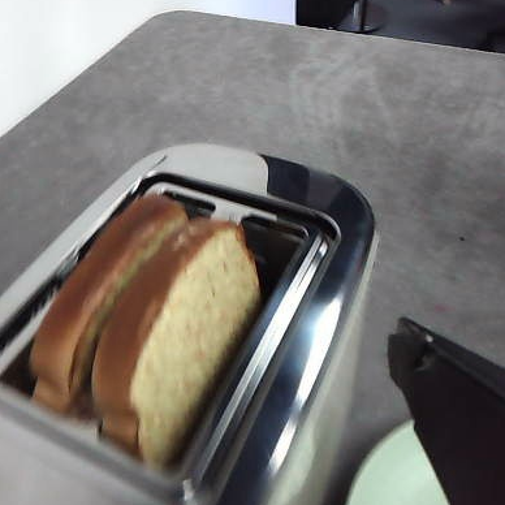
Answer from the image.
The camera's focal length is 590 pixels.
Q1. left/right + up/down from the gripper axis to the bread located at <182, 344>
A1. Left by 0.6 centimetres, then down by 5.7 centimetres.

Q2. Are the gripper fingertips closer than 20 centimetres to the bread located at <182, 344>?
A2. Yes.

